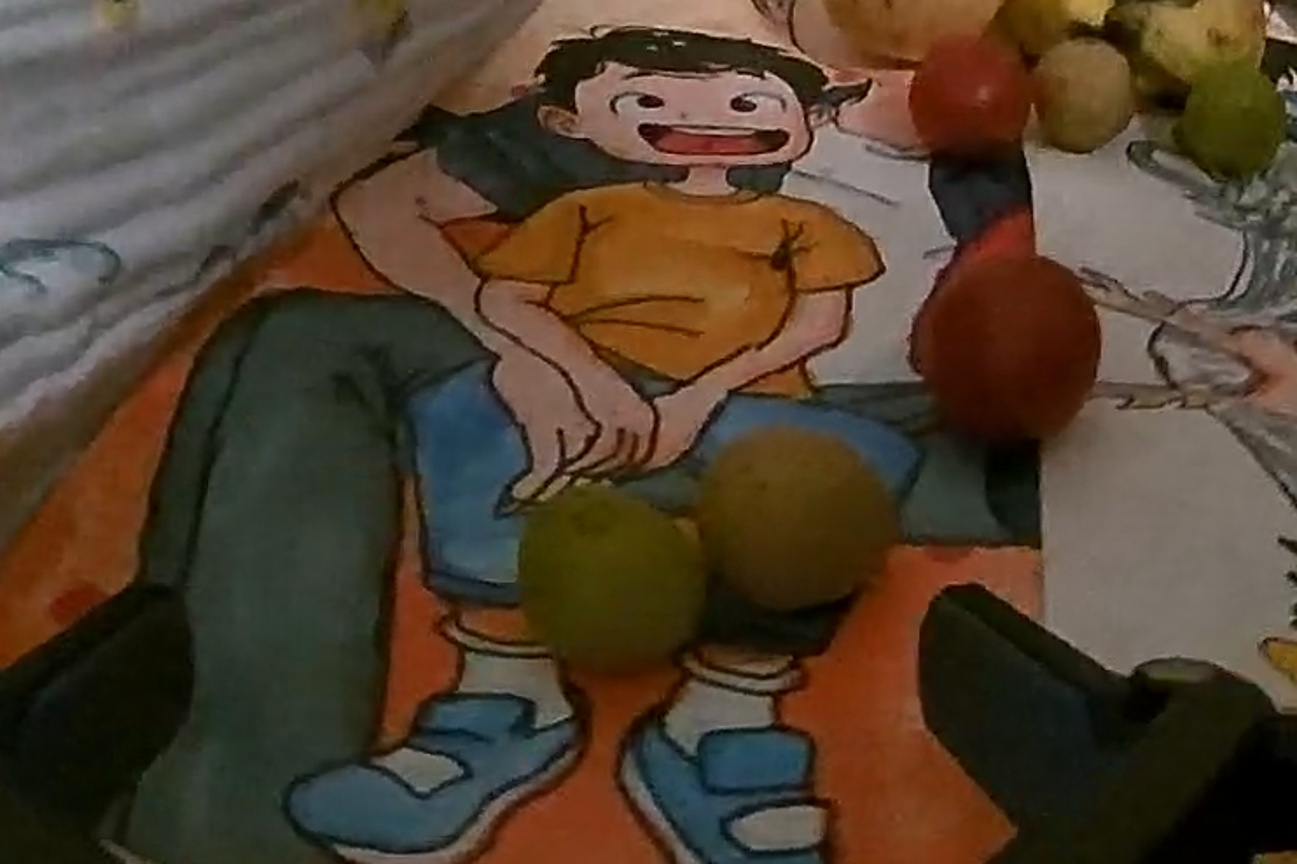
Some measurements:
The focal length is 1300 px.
If a portrait-mode effect kept the foreground crisp and blurred the background, which of the green fruit at (614,578) or the brownish-yellow fruit at (1081,90) would end up blurrier?
=> The brownish-yellow fruit.
With columns numbered from the right edge, is the column shift that would bring the brownish-yellow fruit at (1081,90) to the centre positive or negative?
=> Positive.
If the brownish-yellow fruit at (1081,90) and the green fruit at (614,578) traded places, would the green fruit at (614,578) end up to the right or left of the brownish-yellow fruit at (1081,90)?
=> Right.
If I put my fingers on the left side of the green fruit at (614,578), from the camera's view, are they between the green fruit at (614,578) and the red fruit at (1002,341)?
=> No.
Where would the red fruit at (1002,341) land, bottom or top, once the image is given a quarter-turn counterclockwise?
=> Top.
